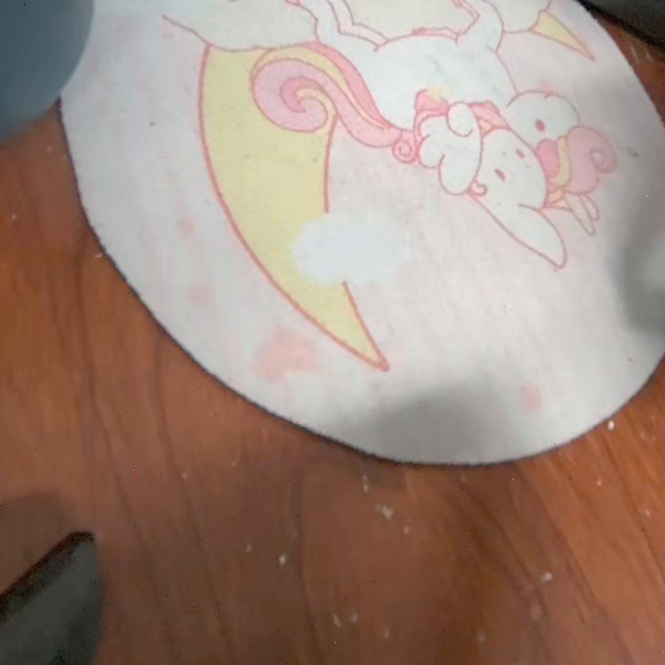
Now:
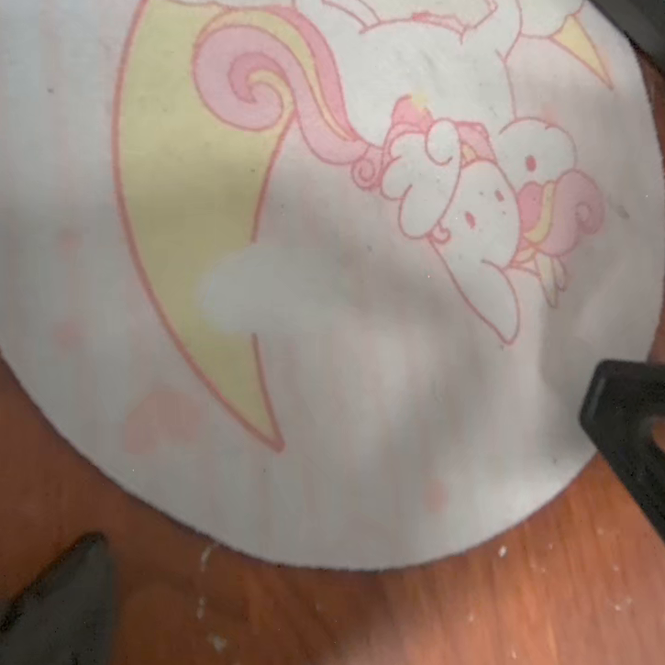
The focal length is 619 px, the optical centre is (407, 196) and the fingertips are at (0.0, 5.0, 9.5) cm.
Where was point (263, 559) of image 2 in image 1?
[394, 459]
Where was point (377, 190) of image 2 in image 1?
[417, 162]
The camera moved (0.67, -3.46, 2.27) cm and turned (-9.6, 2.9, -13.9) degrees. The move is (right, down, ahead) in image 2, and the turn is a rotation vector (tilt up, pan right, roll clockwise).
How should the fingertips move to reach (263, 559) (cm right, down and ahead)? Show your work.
Same point in image 1: (394, 459)
Lens distortion: small
Without the rotation = (394, 459) rotated by (9.6, -2.9, 13.9) degrees = (317, 332)
Disparity in y = 332 - 559 = -227 px
Pixels from centre = 332 - 196 = 136 px
Depth = (focal length · move down - pixels from centre · move ahead) / disparity = (619 · (-3.46) - 136 · 2.27) / (-227) = (-2141.74 - 308.72) / (-227) = -2450.46 / (-227) = 10.8 cm
Right of the camera ≈ -2.5 cm
Down from the camera ≈ 5.9 cm
From the fingertips = (right, down, depth) - fingertips = (-2.5, 5.9, 10.8) - (0.0, 5.0, 9.5) = (-2.5, 0.9, 1.3) cm
Is that point where the fingertips would close? maybe
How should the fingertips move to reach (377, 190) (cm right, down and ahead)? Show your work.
Same point in image 1: (417, 162)
Lens distortion: small
Without the rotation = (417, 162) rotated by (9.6, -2.9, 13.9) degrees = (407, 57)
Disparity in y = 57 - 190 = -133 px
Pixels from centre = 57 - 196 = -139 px
Depth = (focal length · move down - pixels from centre · move ahead) / disparity = (619 · (-3.46) - (-139) · 2.27) / (-133) = (-2141.74 - (-315.53)) / (-133) = -1826.21 / (-133) = 13.7 cm
Right of the camera = (x - centre x) · depth / focal length = (377 - 407) · 13.7 / 619 = -0.7 cm
Down from the camera = (y - centre y) · depth / focal length = (190 - 196) · 13.7 / 619 = -0.1 cm
From the fingertips = (right, down, depth) - fingertips = (-0.7, -0.1, 13.7) - (0.0, 5.0, 9.5) = (-0.7, -5.1, 4.2) cm
Is that point where the fingertips would close? no
